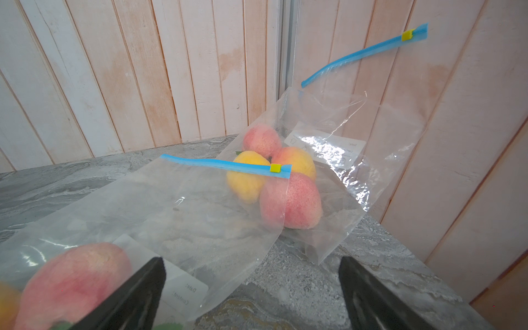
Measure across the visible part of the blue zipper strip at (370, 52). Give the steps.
Physical span ~ 22.7 cm
Opposite edges: (302, 81), (428, 29)
Span in the image = sqrt((428 - 302)**2 + (81 - 29)**2) = 136 px
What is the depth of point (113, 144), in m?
0.447
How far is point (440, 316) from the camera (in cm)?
17.6
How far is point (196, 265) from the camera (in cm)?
22.1
